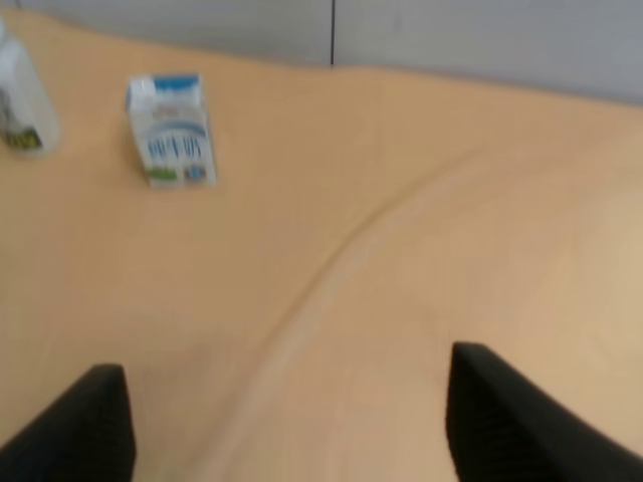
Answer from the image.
<question>Has pixel x=135, y=317 got more than 80 centimetres of space between it and the camera?</question>
<answer>No.</answer>
<question>Has the carton @ x=172, y=132 got more than 70 centimetres of space between it and the camera?</question>
<answer>No.</answer>
<question>Has the bottle @ x=18, y=100 got more than 30 centimetres of space between it and the camera?</question>
<answer>Yes.</answer>
<question>Has pixel x=561, y=196 got more than 43 centimetres of space between it and the camera?</question>
<answer>Yes.</answer>
<question>Has pixel x=463, y=42 got more than 100 centimetres of space between it and the camera?</question>
<answer>No.</answer>
